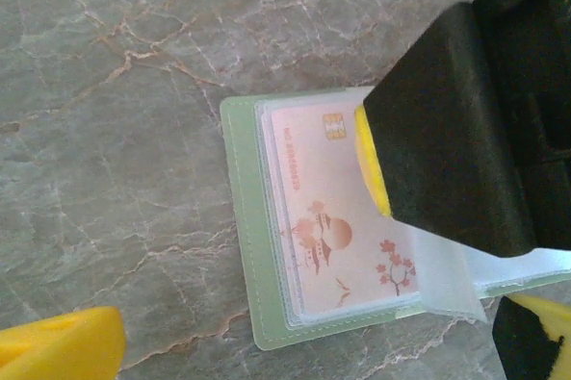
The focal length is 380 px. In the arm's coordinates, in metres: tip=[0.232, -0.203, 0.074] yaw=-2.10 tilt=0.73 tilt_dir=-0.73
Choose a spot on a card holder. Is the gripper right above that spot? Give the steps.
Card holder: pixel (246, 260)
Spot straight below the gripper: (282, 301)
Error right in the picture: about -0.015 m
Error up in the picture: about 0.016 m
Picture right, in the arm's axes = (cos(yaw), sin(yaw)) = (cos(-2.10), sin(-2.10)) = (-0.505, -0.863)
Picture up, in the arm's axes = (-sin(yaw), cos(yaw)) = (0.863, -0.505)
Move = error right * picture right + error up * picture up = -0.015 * (-0.505, -0.863) + 0.016 * (0.863, -0.505) = (0.021, 0.005) m
New position = tip + move = (0.232, -0.203) + (0.021, 0.005) = (0.253, -0.198) m
Length of the move = sqrt(0.021^2 + 0.005^2) = 0.022 m
Lined up (within 0.02 m)? 0.022 >= 0.02, so no
